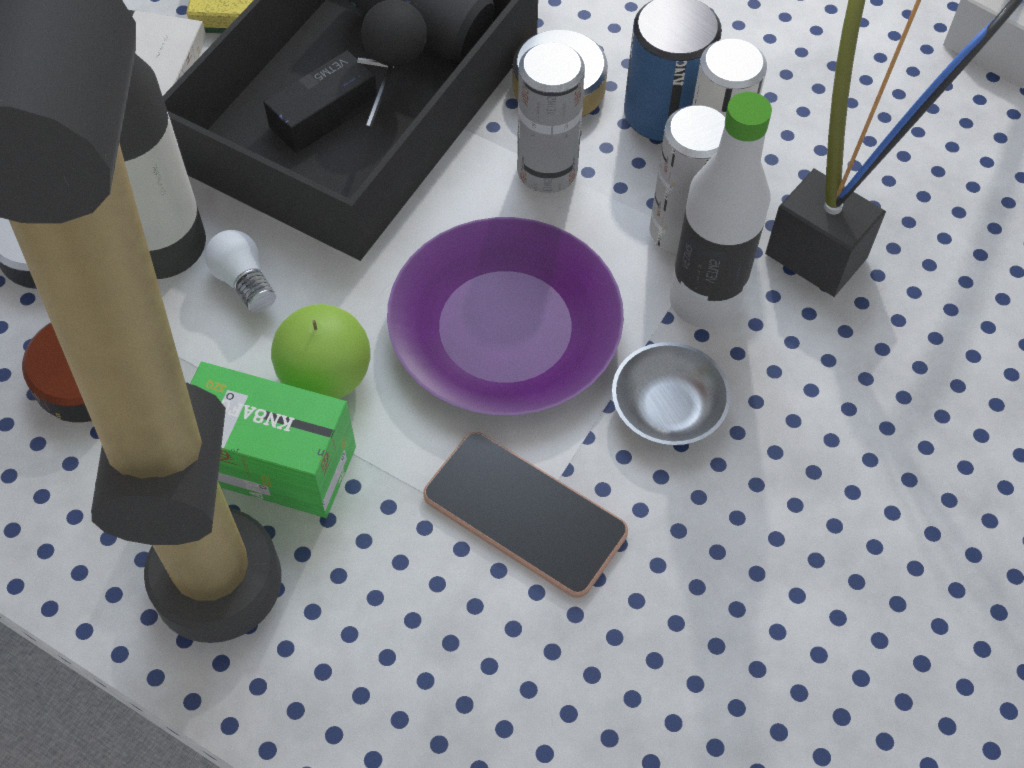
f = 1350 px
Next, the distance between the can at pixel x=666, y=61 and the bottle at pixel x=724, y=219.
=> 19.9 centimetres.
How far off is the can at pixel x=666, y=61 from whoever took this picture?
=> 111.4 centimetres.
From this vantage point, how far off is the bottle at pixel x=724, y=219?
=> 98.2 centimetres.
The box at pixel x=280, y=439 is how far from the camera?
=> 96.7 centimetres.
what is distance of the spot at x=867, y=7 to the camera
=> 129.0 centimetres.
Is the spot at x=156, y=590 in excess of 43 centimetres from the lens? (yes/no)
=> Yes.
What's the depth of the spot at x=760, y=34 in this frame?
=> 127.1 centimetres.
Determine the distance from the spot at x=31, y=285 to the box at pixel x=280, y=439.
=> 29.6 centimetres.
